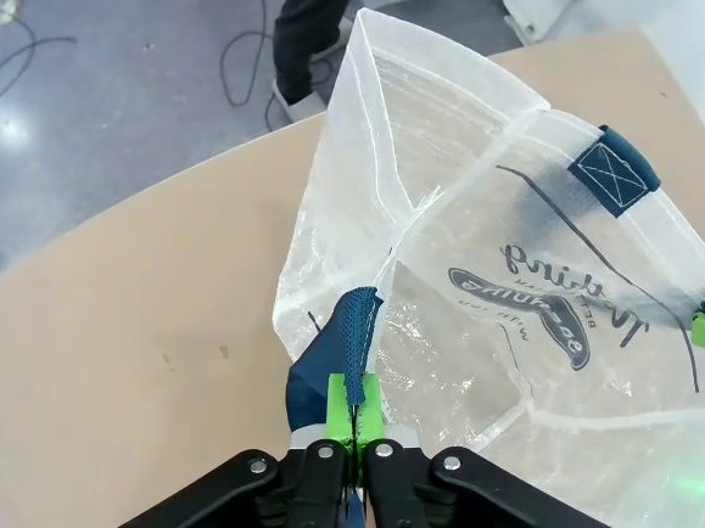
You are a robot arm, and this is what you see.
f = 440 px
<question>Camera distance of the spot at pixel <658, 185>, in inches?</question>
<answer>6.6 inches</answer>
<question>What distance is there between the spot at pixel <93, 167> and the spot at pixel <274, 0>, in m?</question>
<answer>0.933 metres</answer>
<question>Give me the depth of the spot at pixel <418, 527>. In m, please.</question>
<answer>0.077 metres</answer>
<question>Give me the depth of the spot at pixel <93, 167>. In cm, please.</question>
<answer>128.2 centimetres</answer>
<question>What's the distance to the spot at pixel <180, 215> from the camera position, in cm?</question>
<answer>43.6 centimetres</answer>
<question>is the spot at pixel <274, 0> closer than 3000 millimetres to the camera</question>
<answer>yes</answer>
